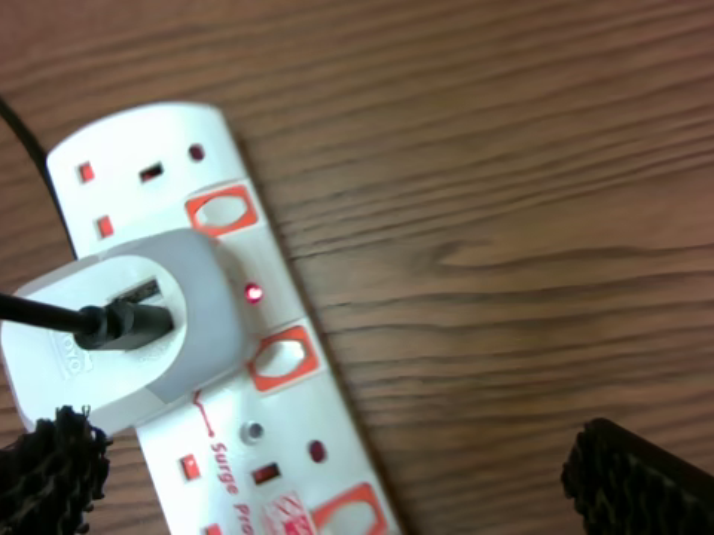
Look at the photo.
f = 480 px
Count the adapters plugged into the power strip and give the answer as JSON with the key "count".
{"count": 1}

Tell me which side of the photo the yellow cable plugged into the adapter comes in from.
The cable plugged into the adapter is black, not yellow, and it comes in from the left side.

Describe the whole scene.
A white power strip with red-framed switches lies on a brown wood-grain surface, with a white and grey adapter plugged into it and a black cable running from the adapter. Dark, textured gripper fingers show at the lower left and lower right edges.

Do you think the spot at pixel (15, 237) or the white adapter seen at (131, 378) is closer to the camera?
the white adapter seen at (131, 378)

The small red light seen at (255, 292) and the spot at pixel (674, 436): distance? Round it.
about 15 centimetres

